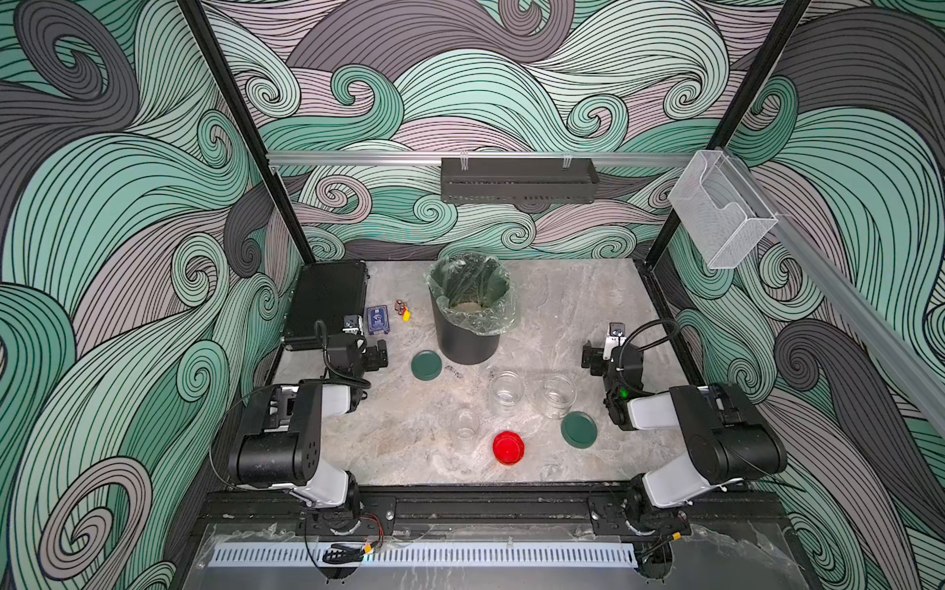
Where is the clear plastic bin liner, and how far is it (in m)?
(475, 293), 1.009 m
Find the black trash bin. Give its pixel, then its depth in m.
(458, 343), 0.960 m
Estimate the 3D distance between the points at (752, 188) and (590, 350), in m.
0.514
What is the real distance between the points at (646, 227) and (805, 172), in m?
0.470
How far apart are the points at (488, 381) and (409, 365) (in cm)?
22.0
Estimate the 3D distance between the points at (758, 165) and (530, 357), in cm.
71.0
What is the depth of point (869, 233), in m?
0.604
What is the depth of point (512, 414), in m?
0.890
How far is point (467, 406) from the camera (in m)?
0.909
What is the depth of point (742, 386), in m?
0.879
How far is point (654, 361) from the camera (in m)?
0.991
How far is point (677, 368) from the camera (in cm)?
98.3
